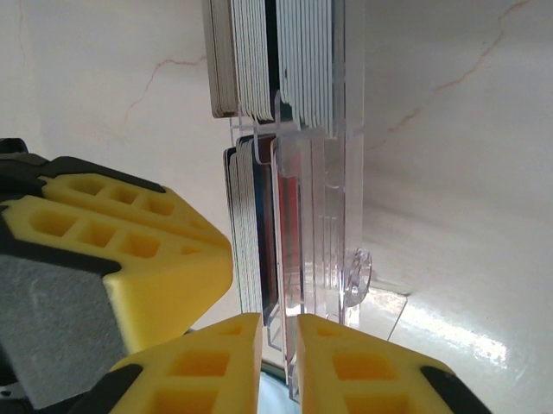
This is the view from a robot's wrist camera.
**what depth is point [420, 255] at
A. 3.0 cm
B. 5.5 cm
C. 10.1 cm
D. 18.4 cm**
D

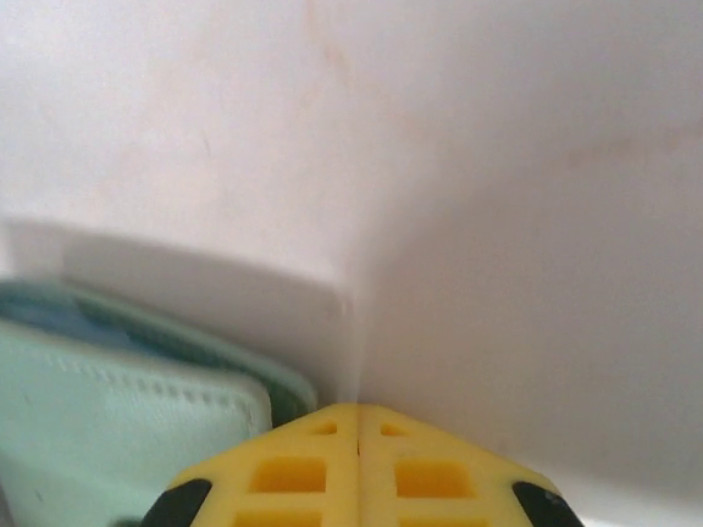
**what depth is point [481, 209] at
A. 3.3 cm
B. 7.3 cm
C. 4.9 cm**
B

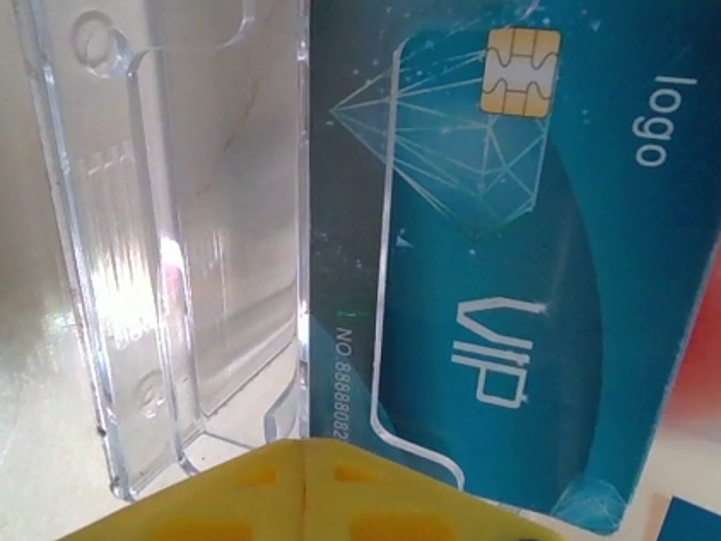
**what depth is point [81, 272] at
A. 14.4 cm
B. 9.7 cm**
B

